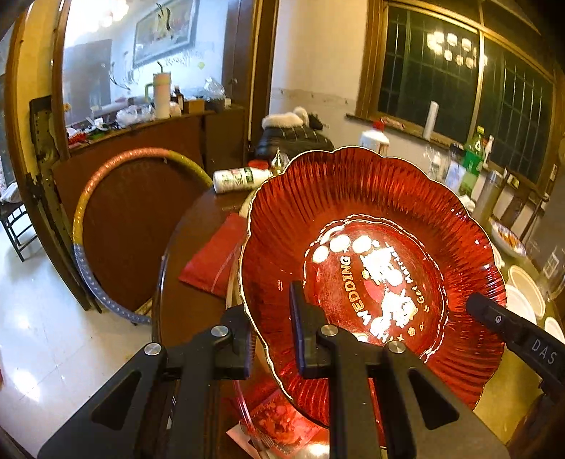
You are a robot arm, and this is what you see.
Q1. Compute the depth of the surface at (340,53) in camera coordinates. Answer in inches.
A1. Approx. 51.0 inches.

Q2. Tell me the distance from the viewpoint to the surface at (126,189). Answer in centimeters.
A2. Approx. 82.7 centimeters.

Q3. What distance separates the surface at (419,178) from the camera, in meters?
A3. Approx. 0.171 meters.

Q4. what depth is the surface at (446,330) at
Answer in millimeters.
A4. Approx. 127 millimeters.

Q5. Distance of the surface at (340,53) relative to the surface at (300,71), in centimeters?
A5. Approx. 39.0 centimeters.

